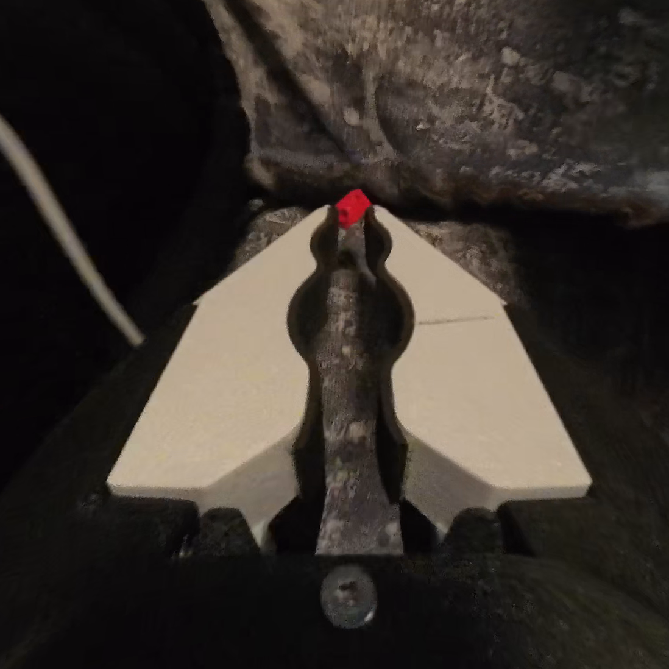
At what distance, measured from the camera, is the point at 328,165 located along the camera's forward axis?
169 millimetres

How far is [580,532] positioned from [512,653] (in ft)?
0.06

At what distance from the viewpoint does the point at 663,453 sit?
7.0 cm

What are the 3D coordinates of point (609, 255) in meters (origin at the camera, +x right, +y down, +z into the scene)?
(0.116, -0.035, 0.200)

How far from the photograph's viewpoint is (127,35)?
10.0cm

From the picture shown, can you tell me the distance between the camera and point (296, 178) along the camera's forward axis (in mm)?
176

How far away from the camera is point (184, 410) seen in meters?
0.08

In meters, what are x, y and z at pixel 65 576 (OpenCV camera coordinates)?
(-0.030, 0.026, 0.062)

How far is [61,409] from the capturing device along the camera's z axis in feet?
0.42

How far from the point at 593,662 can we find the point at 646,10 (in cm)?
16.4

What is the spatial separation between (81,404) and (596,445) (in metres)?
0.08

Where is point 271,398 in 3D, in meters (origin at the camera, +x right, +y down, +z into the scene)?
(-0.010, 0.009, 0.080)

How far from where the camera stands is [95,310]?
121 millimetres

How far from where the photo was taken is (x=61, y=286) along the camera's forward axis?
4.37 inches

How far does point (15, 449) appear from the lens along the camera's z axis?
0.12m

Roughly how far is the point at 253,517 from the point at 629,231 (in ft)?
0.65
